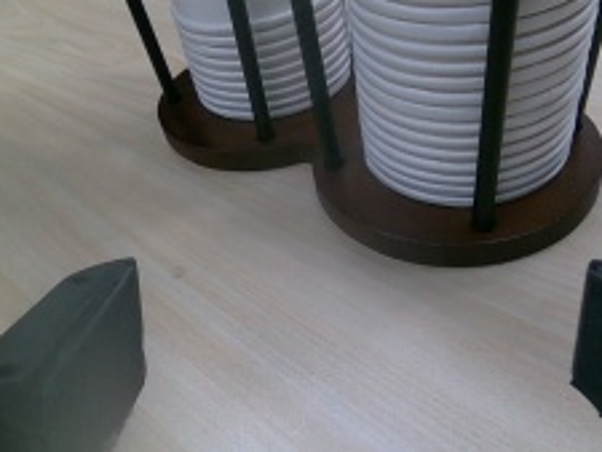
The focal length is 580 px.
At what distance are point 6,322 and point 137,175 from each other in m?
0.088

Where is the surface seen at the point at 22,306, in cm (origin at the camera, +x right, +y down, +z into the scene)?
(-10.3, 3.0, 21.5)

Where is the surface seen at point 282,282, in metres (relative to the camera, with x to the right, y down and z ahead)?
(-0.007, 0.020, 0.202)

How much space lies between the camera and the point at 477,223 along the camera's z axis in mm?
187

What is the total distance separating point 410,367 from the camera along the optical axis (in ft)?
0.554

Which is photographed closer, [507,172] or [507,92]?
[507,92]

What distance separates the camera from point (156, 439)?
0.166 metres

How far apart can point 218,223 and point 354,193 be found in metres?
0.056

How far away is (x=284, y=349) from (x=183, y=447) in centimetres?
4.2

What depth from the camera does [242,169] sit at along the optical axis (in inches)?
9.94

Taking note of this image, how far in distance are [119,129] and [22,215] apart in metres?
0.067

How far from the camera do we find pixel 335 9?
0.812 feet

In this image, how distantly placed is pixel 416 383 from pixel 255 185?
11.3 centimetres

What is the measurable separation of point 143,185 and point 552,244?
0.170 m

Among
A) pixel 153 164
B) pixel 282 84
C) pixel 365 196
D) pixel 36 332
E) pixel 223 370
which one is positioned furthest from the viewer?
pixel 153 164

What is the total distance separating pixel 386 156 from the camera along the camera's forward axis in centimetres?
20.1

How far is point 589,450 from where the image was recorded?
0.468 feet

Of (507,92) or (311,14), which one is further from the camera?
(311,14)

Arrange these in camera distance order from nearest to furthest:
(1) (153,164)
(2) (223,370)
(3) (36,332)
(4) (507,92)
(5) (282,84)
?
(3) (36,332) → (4) (507,92) → (2) (223,370) → (5) (282,84) → (1) (153,164)

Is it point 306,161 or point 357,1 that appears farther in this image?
point 306,161

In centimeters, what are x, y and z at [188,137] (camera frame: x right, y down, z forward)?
(-5.0, -3.9, 26.1)

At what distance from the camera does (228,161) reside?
0.251m

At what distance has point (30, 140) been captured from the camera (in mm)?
307
